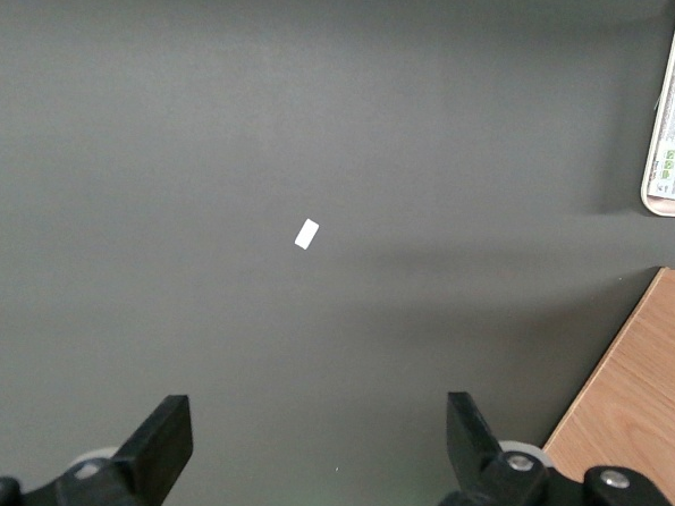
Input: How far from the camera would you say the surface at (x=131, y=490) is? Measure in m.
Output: 0.100 metres
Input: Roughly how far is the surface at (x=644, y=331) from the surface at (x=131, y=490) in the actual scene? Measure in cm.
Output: 62.7 centimetres
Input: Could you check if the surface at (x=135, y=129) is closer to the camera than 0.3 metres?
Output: No
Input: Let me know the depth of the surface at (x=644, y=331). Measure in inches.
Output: 21.5 inches
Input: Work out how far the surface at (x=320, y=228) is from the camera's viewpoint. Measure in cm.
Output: 56.4 centimetres
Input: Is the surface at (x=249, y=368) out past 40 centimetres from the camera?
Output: Yes
